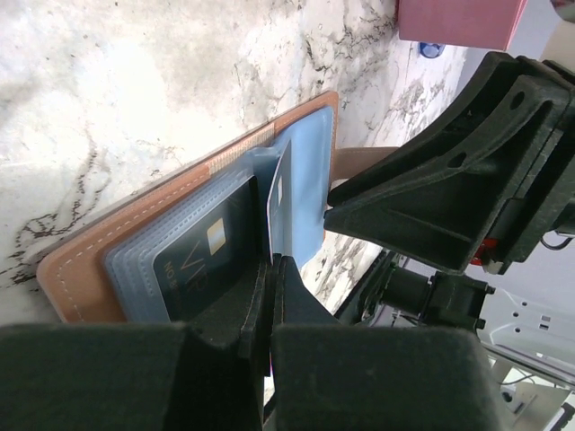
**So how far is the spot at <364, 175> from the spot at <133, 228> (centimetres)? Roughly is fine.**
Somewhere around 14 centimeters.

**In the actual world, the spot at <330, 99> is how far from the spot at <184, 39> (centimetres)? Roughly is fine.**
It's about 11 centimeters.

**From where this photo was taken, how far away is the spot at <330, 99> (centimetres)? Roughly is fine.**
The camera is 19 centimeters from the spot at <330, 99>.

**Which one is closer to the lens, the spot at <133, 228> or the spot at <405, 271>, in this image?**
The spot at <133, 228>, I think.

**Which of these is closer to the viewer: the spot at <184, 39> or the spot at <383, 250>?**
The nearer one is the spot at <184, 39>.

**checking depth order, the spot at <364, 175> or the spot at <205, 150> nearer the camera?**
Closer: the spot at <205, 150>

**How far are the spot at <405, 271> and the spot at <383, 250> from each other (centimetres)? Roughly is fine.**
Looks like 5 centimeters.

